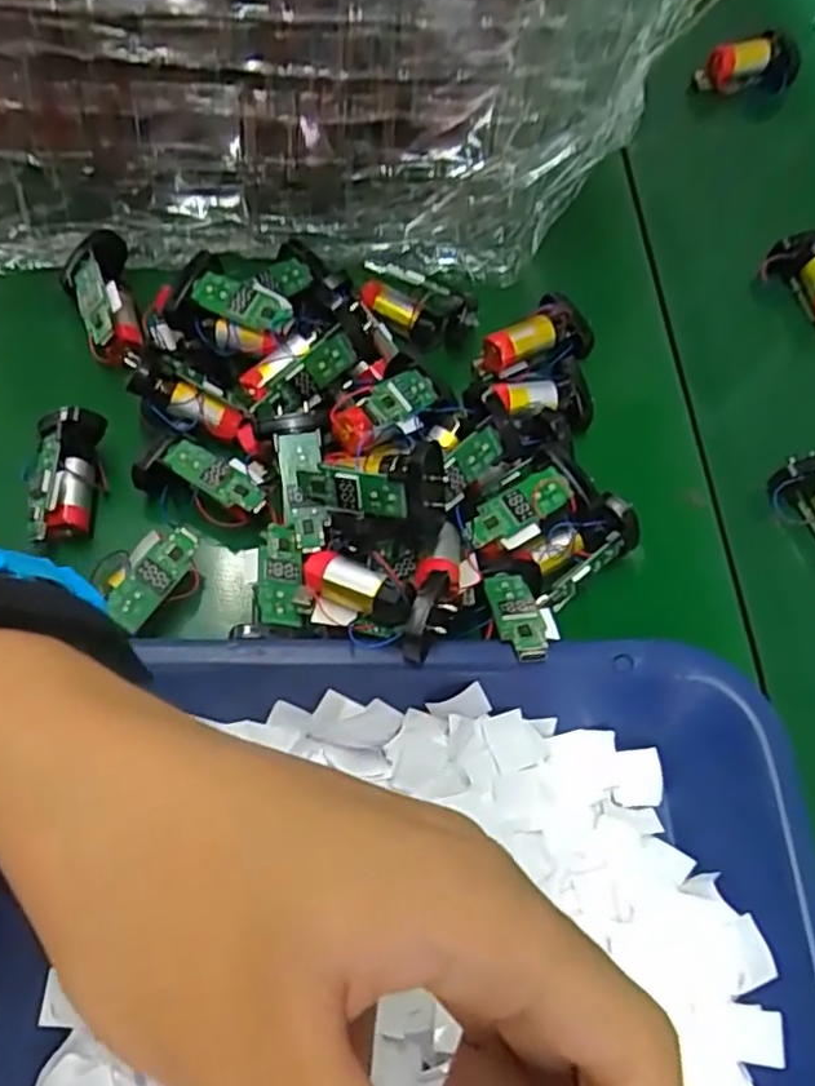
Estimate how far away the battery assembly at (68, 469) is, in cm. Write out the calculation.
Edges: (68, 406), (66, 540)
Real size ≈ 5.1 cm
Size in the image = √((68 − 66)² + (540 − 406)²) = 134 px
Focal length ≈ 760 px
Distance from the camera = focal length × real size ÷ size in the image = 760 × 5.1 ÷ 134 = 28.9 cm
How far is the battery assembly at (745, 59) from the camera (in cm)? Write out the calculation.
Edges: (693, 73), (800, 67)
Real size ≈ 5.9 cm
Size in the image = √((800 − 693)² + (73 − 67)²) = 107 px
Distance from the camera = focal length × real size ÷ size in the image = 760 × 5.9 ÷ 107 = 41.9 cm
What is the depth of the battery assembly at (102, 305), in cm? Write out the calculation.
Edges: (90, 232), (115, 366)
Real size ≈ 5.8 cm
Size in the image = √((115 − 90)² + (366 − 232)²) = 136 px
Distance from the camera = focal length × real size ÷ size in the image = 760 × 5.8 ÷ 136 = 32.4 cm
